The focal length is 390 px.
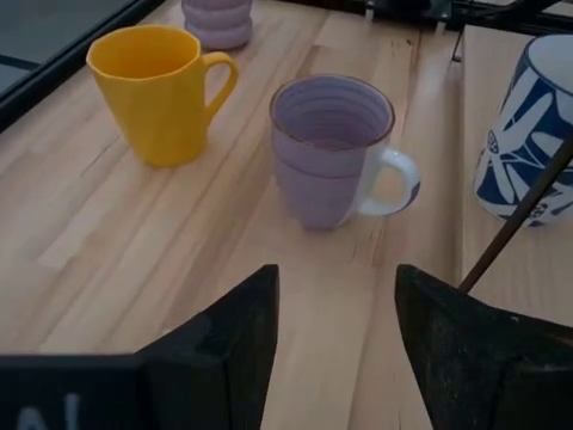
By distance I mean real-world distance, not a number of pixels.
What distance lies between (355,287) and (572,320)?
14.3 cm

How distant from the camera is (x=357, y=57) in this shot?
1.660ft

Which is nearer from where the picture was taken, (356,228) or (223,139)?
(356,228)

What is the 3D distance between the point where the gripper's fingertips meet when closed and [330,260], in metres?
0.20

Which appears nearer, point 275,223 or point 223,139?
point 275,223

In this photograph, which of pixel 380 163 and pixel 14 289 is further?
pixel 14 289

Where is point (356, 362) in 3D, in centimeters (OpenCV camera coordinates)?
(4.7, 10.0, 25.8)

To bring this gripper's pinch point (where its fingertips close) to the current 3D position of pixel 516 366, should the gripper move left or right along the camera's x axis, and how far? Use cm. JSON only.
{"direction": "right", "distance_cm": 1.8}

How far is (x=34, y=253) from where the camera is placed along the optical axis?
309 mm

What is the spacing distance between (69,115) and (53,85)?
2.38 inches

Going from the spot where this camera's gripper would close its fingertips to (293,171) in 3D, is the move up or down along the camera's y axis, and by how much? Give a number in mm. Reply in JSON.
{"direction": "up", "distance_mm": 51}

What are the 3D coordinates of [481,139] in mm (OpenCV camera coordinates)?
(178, -69, 342)

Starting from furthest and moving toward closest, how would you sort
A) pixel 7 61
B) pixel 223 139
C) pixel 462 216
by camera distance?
pixel 7 61
pixel 223 139
pixel 462 216

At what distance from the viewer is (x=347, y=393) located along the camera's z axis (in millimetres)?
245

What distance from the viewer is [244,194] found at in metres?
0.35

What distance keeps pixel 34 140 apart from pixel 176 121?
16.6 cm

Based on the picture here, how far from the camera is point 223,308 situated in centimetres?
7.7

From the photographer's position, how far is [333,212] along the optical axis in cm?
29.6

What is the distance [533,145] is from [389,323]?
15.0 cm

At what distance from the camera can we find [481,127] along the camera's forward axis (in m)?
0.35

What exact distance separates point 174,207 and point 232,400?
0.970 ft

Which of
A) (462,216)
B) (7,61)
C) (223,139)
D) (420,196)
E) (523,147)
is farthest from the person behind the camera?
(7,61)

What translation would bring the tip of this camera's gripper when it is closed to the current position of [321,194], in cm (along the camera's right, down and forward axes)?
(0.9, -3.5, 16.9)

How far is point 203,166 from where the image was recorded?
14.66 inches

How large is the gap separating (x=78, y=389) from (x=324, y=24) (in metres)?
0.61

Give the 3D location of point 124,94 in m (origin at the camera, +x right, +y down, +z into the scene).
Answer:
(-0.123, -0.091, 0.302)

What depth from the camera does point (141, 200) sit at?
0.34 m
